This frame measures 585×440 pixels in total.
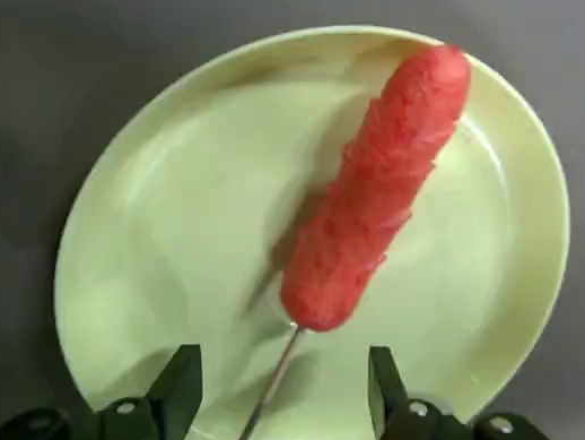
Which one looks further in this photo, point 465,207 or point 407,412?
point 465,207

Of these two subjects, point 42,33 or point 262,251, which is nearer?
point 42,33

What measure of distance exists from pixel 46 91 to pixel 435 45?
109 mm

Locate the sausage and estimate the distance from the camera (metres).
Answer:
[383, 187], 0.120 metres

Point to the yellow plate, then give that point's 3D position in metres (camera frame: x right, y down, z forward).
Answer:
[173, 260], at (-0.039, 0.013, 0.147)

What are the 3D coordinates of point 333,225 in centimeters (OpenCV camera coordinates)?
(1.2, 0.2, 12.8)

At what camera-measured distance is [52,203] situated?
0.141 meters

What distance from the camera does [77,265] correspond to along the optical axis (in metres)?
0.130

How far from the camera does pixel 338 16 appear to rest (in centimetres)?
13.6

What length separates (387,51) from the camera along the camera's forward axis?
0.129 meters

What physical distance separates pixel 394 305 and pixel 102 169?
11.8 centimetres

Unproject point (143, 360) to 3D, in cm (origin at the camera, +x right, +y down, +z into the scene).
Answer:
(-5.2, 4.9, 15.4)

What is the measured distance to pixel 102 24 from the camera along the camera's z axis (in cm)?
12.5

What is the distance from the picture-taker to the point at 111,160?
0.122 meters

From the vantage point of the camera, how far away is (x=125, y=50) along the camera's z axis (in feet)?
0.422

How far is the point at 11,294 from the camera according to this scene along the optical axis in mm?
149

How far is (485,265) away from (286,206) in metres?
0.085

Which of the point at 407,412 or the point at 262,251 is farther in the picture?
the point at 262,251
